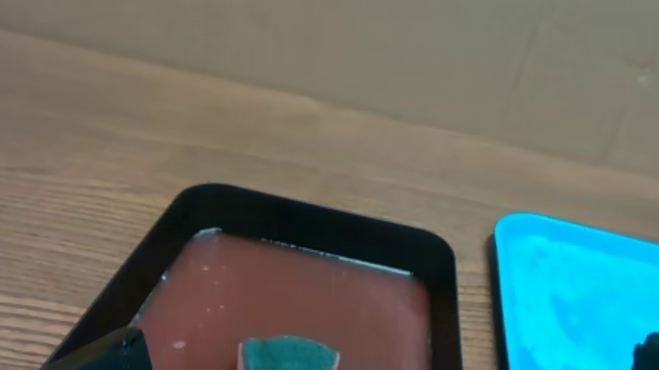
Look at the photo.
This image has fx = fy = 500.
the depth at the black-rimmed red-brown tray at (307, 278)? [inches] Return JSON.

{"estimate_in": 13.4}

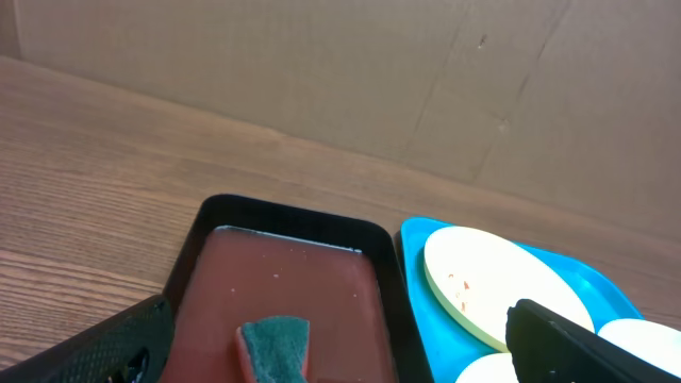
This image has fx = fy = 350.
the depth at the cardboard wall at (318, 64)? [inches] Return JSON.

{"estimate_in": 21.7}

